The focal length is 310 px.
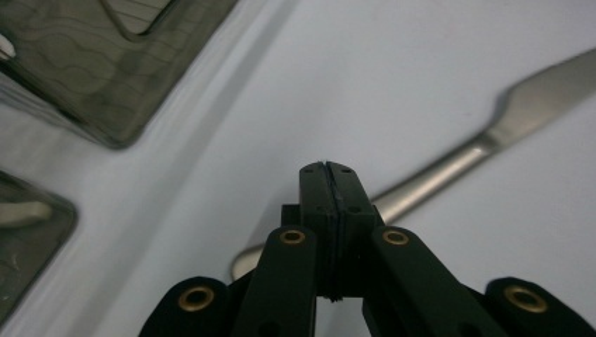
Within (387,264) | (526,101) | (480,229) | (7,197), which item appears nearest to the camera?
(387,264)

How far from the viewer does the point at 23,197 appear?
9.9 cm

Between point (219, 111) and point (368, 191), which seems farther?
point (219, 111)

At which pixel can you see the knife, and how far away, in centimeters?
(534,91), 13.7 centimeters

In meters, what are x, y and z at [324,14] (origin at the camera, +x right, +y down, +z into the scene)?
(0.014, -0.084, 0.166)

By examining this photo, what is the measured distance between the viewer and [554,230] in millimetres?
113

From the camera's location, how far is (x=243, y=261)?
0.112m

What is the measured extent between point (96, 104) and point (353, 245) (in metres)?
0.104

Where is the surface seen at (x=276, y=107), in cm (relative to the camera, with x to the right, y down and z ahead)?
(-1.0, -2.9, 14.3)

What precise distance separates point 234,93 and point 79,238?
90 millimetres

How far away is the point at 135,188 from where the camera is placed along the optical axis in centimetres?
12.9

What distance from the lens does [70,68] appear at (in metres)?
0.098

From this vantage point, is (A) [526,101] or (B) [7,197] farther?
(A) [526,101]

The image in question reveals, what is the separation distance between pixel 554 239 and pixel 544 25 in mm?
112

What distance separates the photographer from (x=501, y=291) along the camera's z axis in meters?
0.057

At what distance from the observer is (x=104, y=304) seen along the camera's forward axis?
11.1 centimetres

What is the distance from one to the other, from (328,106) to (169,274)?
9.7 centimetres

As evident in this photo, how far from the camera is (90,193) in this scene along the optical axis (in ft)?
0.425
